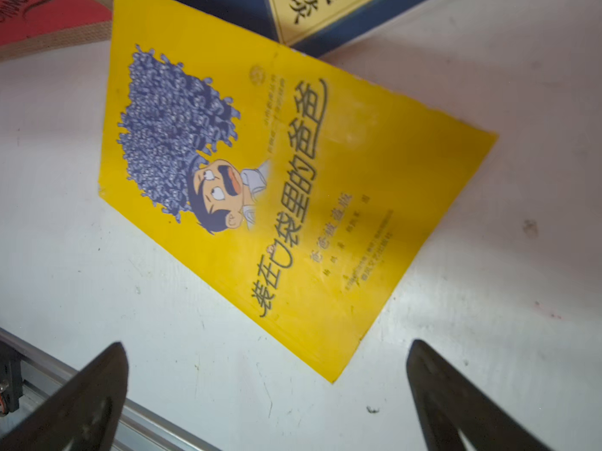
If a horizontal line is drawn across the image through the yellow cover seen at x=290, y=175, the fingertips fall below it.
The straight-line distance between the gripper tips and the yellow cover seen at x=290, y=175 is 8.3 centimeters.
